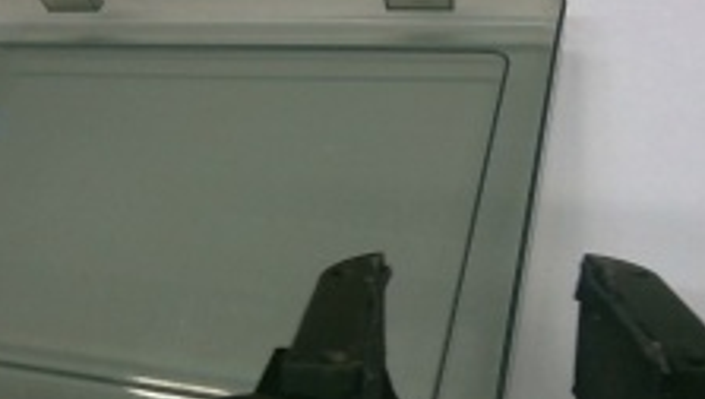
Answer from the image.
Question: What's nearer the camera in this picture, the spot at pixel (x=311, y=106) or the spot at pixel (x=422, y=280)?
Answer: the spot at pixel (x=422, y=280)

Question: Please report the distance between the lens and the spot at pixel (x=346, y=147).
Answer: 194 millimeters

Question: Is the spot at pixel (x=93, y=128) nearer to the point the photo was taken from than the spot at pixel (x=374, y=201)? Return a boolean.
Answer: false

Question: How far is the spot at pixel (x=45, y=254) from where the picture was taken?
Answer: 199 millimeters

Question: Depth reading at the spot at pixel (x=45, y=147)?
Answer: 226 millimeters

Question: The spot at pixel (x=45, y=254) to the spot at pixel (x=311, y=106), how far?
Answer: 85 millimeters

